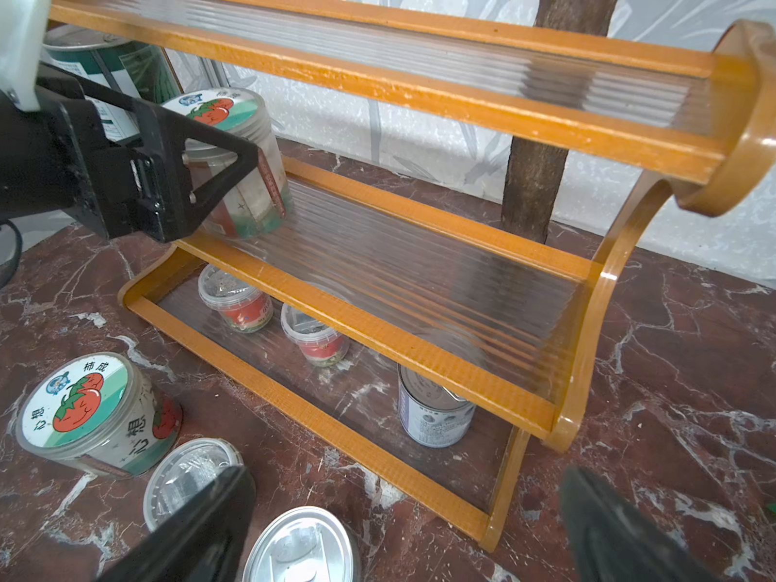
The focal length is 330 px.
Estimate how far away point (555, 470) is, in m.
0.318
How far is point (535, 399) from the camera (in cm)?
19.7
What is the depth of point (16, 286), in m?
0.461
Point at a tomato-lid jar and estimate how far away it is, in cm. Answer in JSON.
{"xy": [97, 421], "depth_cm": 26.3}
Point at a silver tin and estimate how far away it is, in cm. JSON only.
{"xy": [304, 548], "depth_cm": 23.5}
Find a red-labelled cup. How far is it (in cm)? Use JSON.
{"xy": [242, 304], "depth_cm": 34.8}
